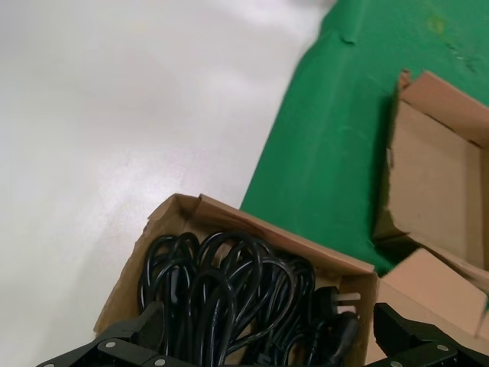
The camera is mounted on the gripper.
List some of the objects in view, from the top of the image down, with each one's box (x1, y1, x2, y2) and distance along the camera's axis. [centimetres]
1. brown cardboard box: [374, 73, 489, 292]; 41.2 cm
2. brown cardboard box: [94, 194, 378, 366]; 27.5 cm
3. black power cable: [138, 232, 327, 367]; 23.2 cm
4. brown cardboard box: [366, 249, 489, 363]; 30.1 cm

